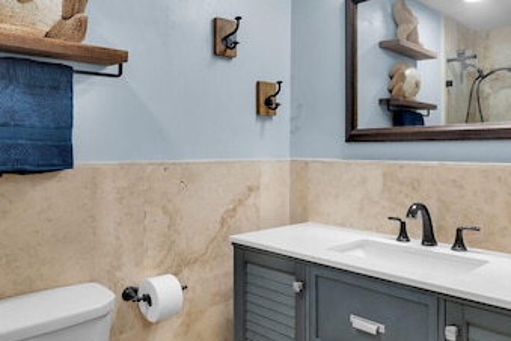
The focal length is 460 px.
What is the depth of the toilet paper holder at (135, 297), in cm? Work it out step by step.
Endpoints: (121, 293), (184, 291)
True size: about 23.2 cm
Size in the image = sqrt((184 - 121)^2 + (293 - 291)^2) = 63 px
Distance = focal length * true size / size in the image = 460 * 23.2 / 63 = 169.4 cm
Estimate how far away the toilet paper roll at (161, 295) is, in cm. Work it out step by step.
Endpoints: (157, 275), (157, 323)
True size: about 17.1 cm
Size in the image = 323 - 275 = 48 px
Distance = focal length * true size / size in the image = 460 * 17.1 / 48 = 163.9 cm
